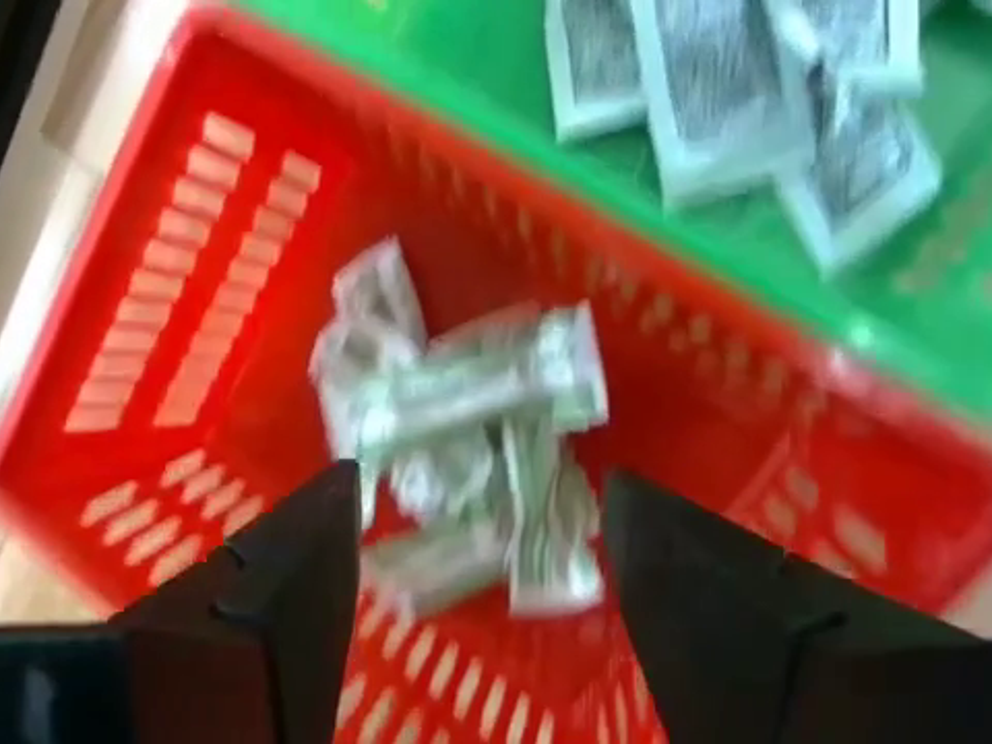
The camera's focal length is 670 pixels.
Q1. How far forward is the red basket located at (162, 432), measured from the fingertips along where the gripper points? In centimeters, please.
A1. 6.0 cm

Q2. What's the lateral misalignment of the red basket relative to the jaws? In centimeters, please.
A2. Left 7.9 cm

